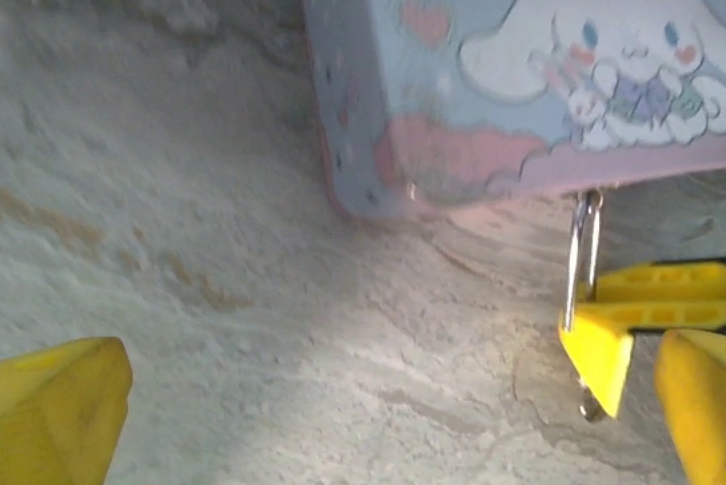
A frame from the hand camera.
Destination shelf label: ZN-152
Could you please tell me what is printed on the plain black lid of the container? The lid isn't plain black; it's pastel with a cartoon character.
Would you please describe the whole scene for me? A pastel container decorated with a white, long-eared cartoon character sits at the upper right on a grey, stone-patterned surface. Below it is a yellow and black object with a shiny metal part. Two yellow gripper fingers come into view at the lower left and lower right.
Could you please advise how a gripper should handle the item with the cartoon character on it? Grip it gently by its opposite sides and keep it level, so the printed surface isn't scratched or dented.
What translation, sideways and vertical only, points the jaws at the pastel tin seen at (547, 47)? Right by 4.7 cm / up by 3.7 cm.
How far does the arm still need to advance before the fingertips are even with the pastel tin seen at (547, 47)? About 8.6 cm.
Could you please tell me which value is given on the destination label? The destination label gives the value ZN-152.
